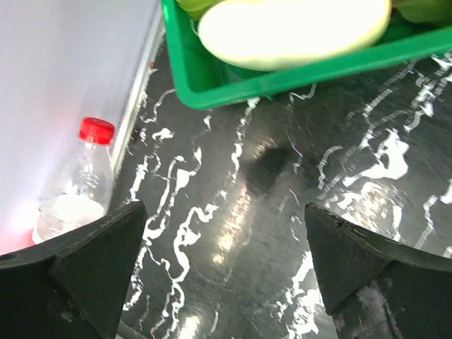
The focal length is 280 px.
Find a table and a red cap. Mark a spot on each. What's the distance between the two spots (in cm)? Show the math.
Table: pixel (224, 208), depth ≈ 27.2 cm
Red cap: pixel (96, 130), depth ≈ 26.6 cm
Gap in the image plane ≈ 14.6 cm
Depth gap = 27.2 - 26.6 = 0.6 cm
Straight-line distance = √(gap in the image plane² + depth gap²) = √(14.6² + 0.6²) = 14.6 cm
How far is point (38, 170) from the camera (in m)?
0.262
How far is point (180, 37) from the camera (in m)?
0.201
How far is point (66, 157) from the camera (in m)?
0.279
